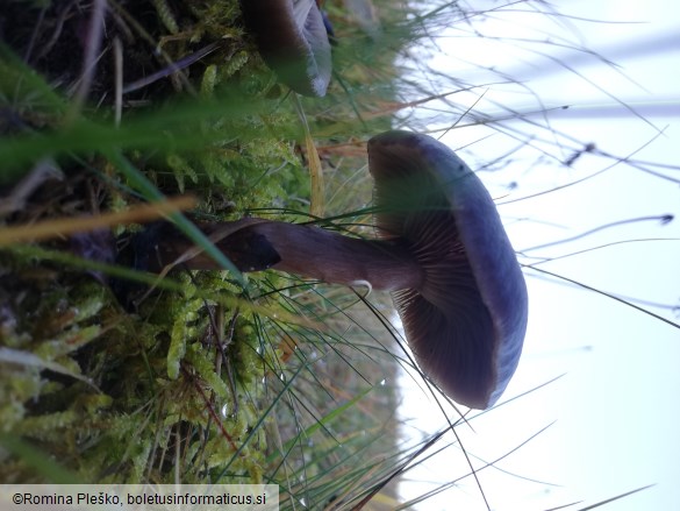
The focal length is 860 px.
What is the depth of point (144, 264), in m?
0.175
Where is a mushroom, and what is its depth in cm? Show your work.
Position in the image: (410, 264)
Endpoints: (166, 233), (525, 313)
Apparent size = √((525 - 166)² + (313 - 233)²) = 368 px
True size ≈ 8.0 cm
Depth = focal length · true size / apparent size = 860 · 8.0 / 368 = 18.7 cm
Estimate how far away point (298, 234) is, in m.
0.186
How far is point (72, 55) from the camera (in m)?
0.167
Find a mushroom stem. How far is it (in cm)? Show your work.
Position in the image: (305, 254)
Endpoints: (158, 240), (419, 265)
Apparent size = √((419 - 158)² + (265 - 240)²) = 262 px
True size ≈ 5.7 cm
Depth = focal length · true size / apparent size = 860 · 5.7 / 262 = 18.7 cm
